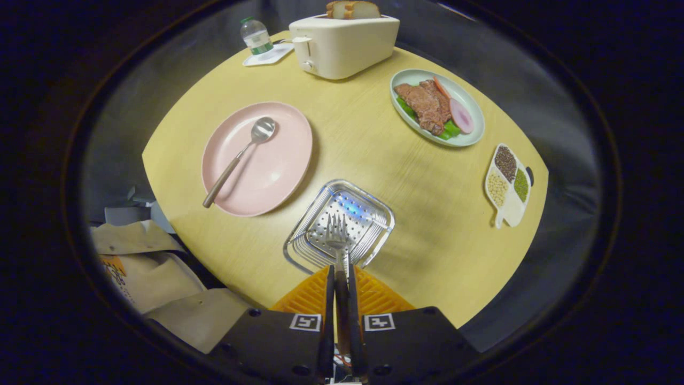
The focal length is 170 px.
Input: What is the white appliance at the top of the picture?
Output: A toaster
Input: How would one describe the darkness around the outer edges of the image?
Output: Heavy, nearly black vignetting
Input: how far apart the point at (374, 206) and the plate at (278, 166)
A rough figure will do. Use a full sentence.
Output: From the point at (374, 206) to the plate at (278, 166) it is 16 cm.
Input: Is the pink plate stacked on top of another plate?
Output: No, the pink plate rests directly on the table.
